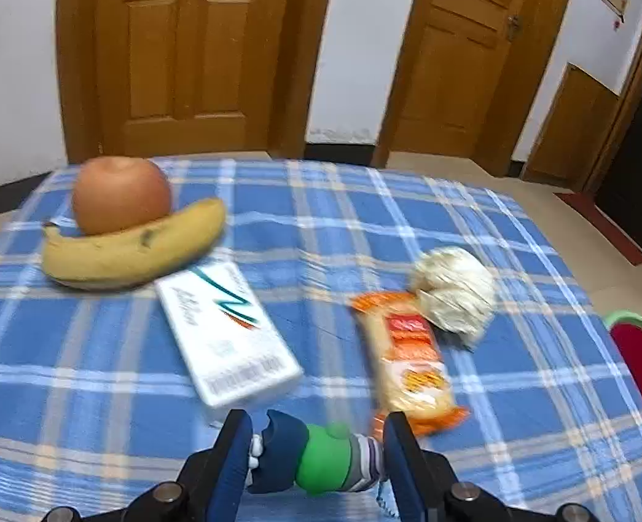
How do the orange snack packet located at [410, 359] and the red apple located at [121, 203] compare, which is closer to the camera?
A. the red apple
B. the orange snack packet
B
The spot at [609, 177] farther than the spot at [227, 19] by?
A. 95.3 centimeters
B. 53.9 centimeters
A
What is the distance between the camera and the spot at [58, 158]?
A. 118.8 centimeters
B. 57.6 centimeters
A
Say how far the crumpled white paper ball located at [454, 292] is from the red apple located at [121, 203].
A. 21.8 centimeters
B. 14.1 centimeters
A
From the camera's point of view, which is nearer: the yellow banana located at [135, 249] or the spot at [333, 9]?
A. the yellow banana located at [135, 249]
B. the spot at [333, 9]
A
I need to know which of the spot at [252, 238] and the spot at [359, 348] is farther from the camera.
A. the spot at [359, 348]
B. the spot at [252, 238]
B
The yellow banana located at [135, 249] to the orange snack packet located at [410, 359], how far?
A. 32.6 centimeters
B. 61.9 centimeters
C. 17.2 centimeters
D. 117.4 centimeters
C
